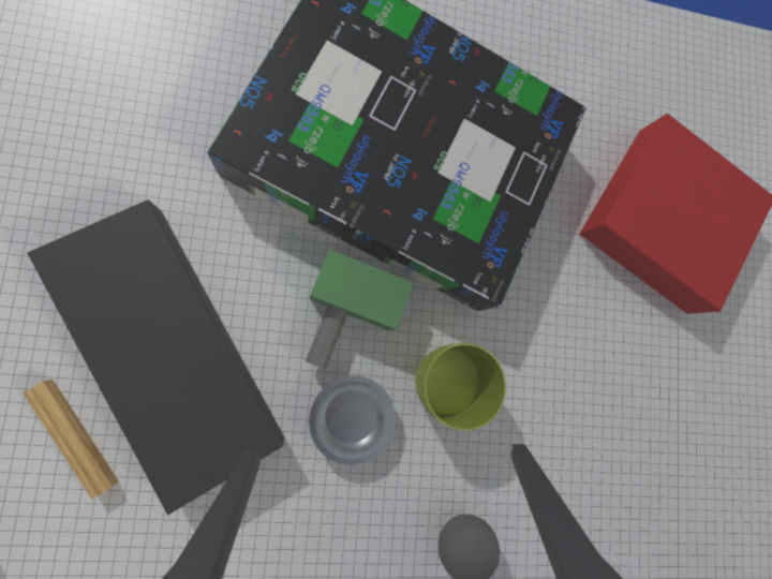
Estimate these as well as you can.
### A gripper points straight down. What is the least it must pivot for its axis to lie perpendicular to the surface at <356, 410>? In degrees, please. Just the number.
0

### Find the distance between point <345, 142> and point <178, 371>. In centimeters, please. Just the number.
18.8

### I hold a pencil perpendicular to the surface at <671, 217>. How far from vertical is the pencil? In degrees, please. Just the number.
0

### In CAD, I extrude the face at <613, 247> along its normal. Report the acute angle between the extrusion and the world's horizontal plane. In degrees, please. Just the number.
0

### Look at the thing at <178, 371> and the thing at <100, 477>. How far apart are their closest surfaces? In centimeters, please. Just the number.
2.7

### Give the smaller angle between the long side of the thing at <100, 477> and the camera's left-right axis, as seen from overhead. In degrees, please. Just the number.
56

